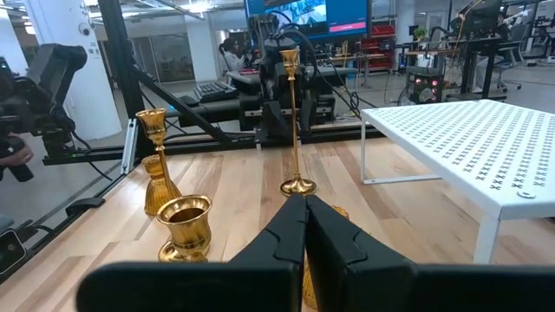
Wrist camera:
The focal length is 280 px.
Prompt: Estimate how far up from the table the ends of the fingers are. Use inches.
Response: The drop is 7.3 inches.

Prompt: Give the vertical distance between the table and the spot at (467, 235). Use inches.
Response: It's 0.0 inches up.

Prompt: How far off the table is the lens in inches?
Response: It's 9.7 inches up.

